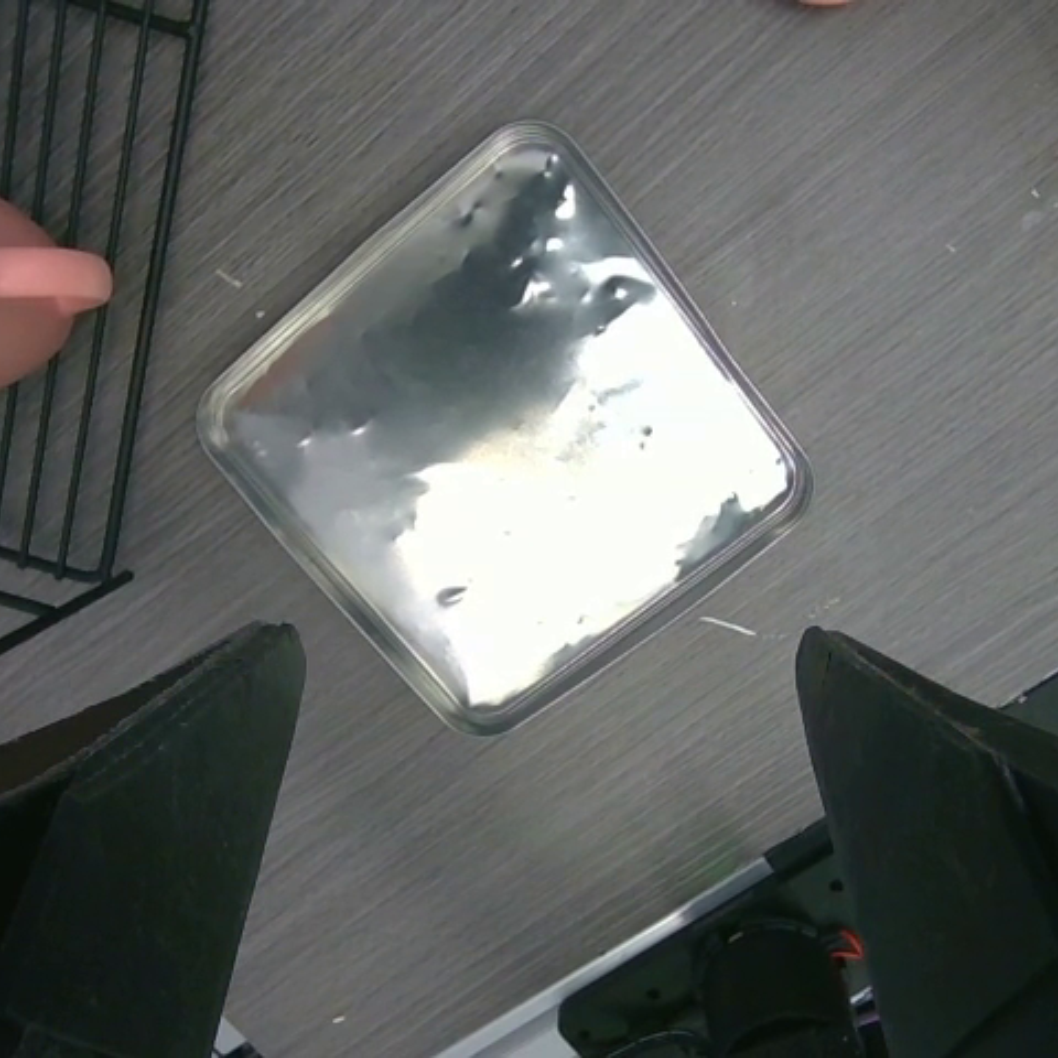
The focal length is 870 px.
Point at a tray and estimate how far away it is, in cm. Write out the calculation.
Location: (499, 435)
Opposite edges: (355, 253), (656, 629)
Span in the image = √((656 - 355)² + (629 - 253)²) = 482 px
True span ≈ 19.1 cm
Depth = focal length × true span / span in the image = 870 × 19.1 / 482 = 34.5 cm
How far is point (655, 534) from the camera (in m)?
0.352
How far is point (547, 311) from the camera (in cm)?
33.1
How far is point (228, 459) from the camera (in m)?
0.349
